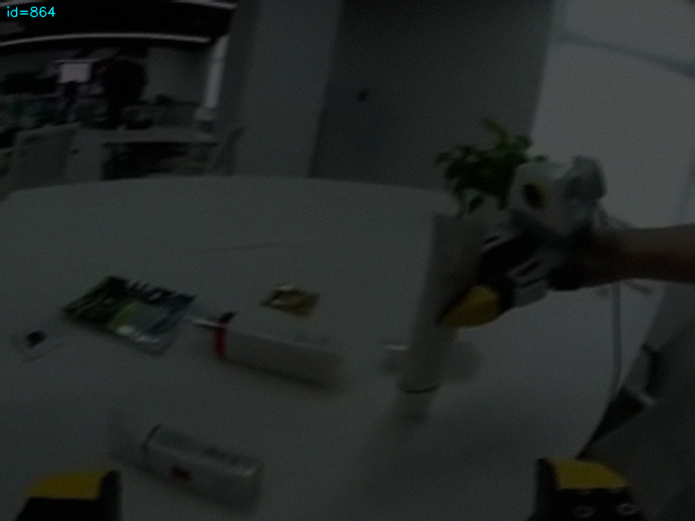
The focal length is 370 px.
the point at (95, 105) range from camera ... 332cm
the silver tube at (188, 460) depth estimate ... 21cm
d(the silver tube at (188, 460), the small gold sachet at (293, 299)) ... 30cm
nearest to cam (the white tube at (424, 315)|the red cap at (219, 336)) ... The white tube
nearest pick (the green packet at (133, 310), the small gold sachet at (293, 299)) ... The green packet
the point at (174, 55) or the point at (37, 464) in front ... The point at (37, 464)
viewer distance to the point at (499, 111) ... 252cm
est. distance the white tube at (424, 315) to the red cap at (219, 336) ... 20cm
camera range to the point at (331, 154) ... 403cm
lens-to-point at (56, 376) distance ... 26cm
